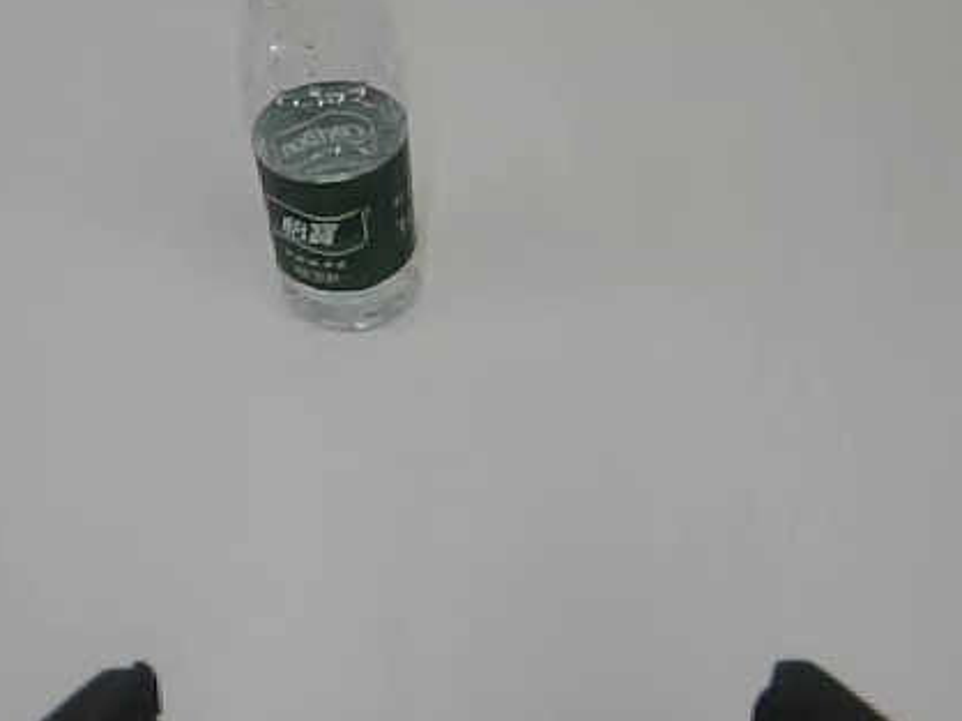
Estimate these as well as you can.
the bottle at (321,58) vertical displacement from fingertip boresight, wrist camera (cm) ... 4 up
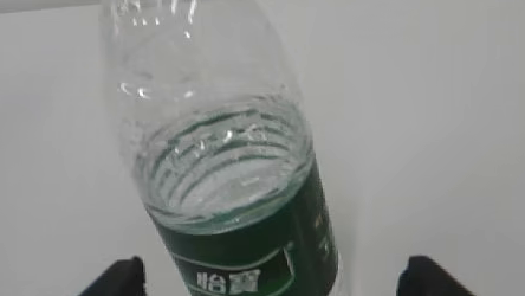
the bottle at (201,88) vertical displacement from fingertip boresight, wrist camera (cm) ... 2 up
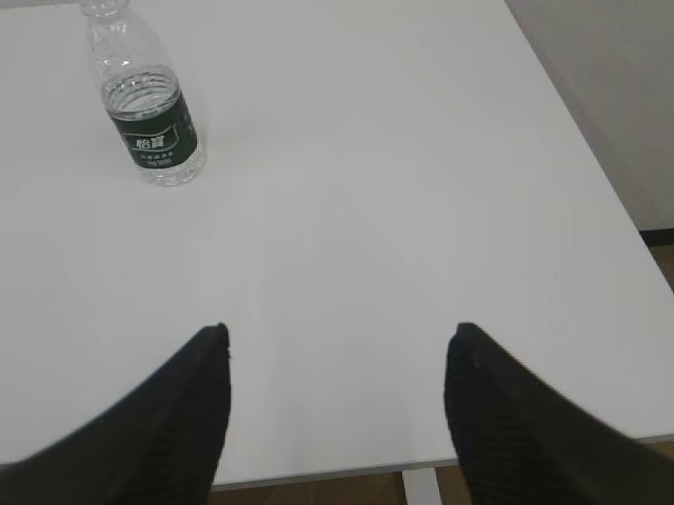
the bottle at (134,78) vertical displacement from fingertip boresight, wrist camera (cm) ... 2 up
